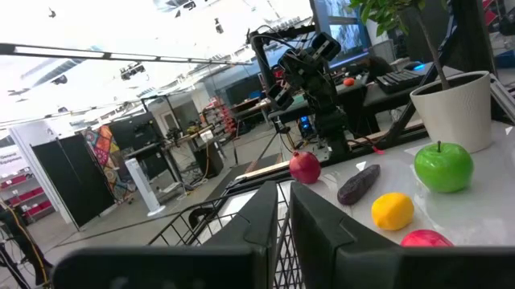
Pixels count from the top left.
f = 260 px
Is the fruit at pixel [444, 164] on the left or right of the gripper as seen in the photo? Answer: right
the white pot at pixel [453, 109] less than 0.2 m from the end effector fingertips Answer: no
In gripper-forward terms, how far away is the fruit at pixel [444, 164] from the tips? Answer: 0.208 m
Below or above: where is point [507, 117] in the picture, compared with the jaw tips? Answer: above
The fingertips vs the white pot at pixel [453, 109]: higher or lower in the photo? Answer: lower
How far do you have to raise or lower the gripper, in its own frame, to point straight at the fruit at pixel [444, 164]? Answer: 0.078 m down
